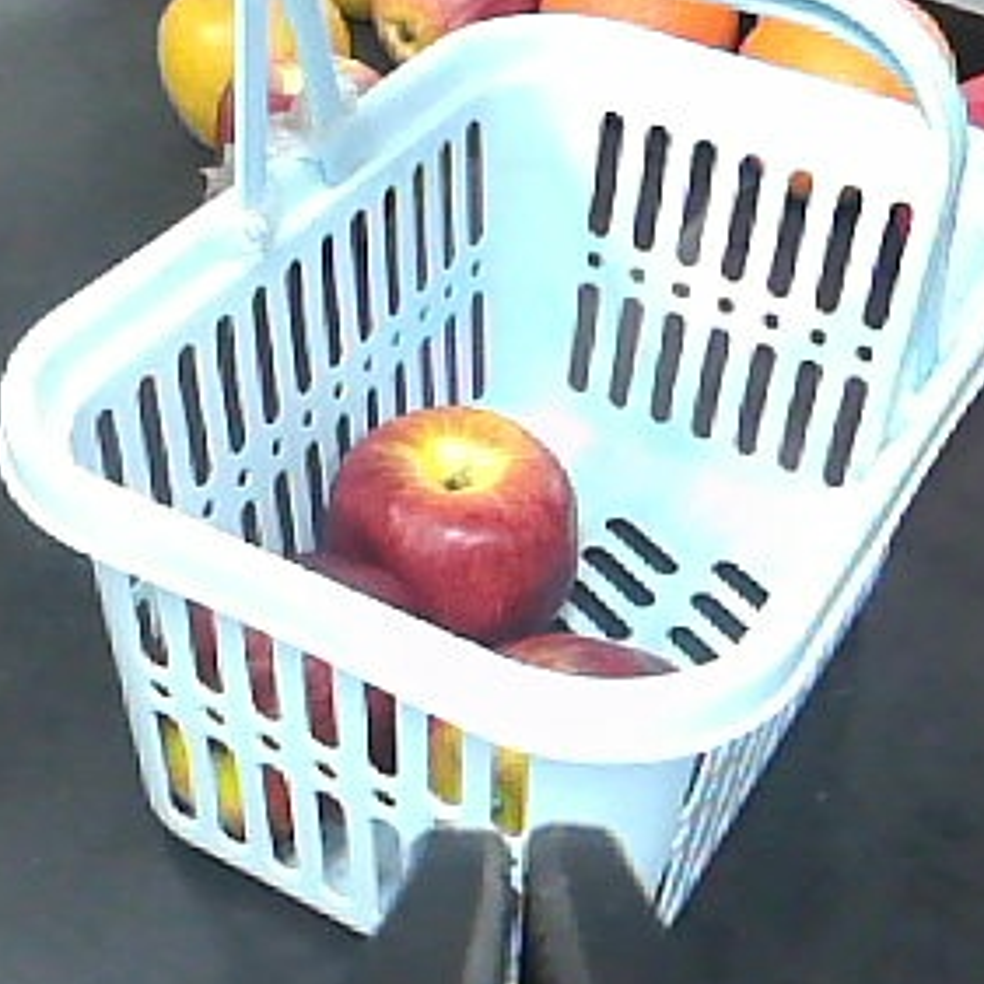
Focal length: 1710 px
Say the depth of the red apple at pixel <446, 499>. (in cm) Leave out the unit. 49.7
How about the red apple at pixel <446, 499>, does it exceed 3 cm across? yep
